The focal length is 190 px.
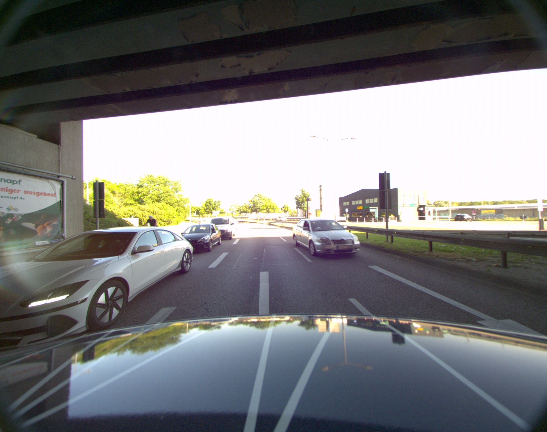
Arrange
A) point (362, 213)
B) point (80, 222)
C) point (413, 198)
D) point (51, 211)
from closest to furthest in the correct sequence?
point (51, 211), point (80, 222), point (413, 198), point (362, 213)

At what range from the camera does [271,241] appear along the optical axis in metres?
13.7

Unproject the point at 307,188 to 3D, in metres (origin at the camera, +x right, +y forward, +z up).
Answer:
(9.43, 55.09, 8.64)

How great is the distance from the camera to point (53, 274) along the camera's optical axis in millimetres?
2908

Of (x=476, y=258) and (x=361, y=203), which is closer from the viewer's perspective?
(x=476, y=258)

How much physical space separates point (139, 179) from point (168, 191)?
8.31 m

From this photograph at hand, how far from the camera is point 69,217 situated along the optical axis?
7.92m

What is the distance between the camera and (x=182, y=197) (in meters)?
56.7

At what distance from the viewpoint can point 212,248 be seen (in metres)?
10.2

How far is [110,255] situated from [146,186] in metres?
64.1

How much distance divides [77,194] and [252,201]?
2003 inches

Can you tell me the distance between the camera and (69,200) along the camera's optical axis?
312 inches

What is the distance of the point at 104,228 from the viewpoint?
470 inches

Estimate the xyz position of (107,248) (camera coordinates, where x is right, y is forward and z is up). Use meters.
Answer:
(-3.34, 3.83, -0.60)

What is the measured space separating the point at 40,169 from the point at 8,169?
59.8 inches

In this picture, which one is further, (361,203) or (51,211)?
(361,203)

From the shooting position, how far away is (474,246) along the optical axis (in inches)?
193

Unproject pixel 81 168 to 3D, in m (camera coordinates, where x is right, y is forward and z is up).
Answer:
(-8.48, 8.44, 2.20)

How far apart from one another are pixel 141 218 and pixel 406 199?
58.1 metres

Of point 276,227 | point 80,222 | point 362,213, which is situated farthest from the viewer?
point 362,213

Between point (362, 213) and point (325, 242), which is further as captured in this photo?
point (362, 213)

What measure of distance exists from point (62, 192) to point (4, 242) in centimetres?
235

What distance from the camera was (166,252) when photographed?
4.82 metres
